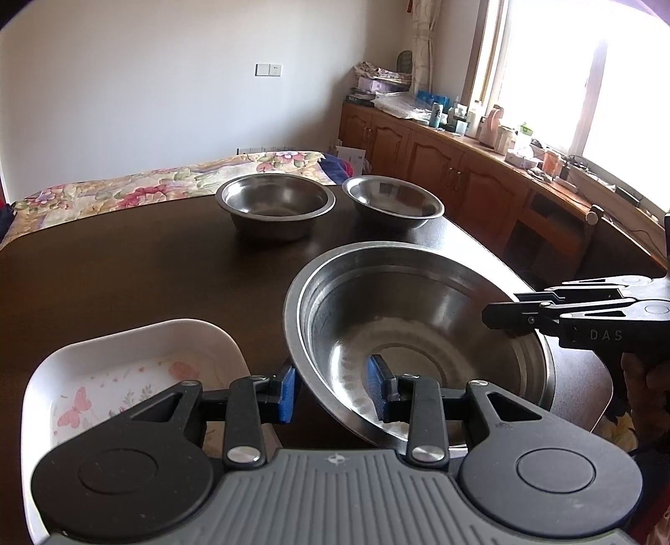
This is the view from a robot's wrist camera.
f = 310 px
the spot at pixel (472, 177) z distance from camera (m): 1.3
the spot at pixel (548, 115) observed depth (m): 1.2
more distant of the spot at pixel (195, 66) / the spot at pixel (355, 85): spot at pixel (355, 85)
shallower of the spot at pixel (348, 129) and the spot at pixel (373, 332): spot at pixel (373, 332)
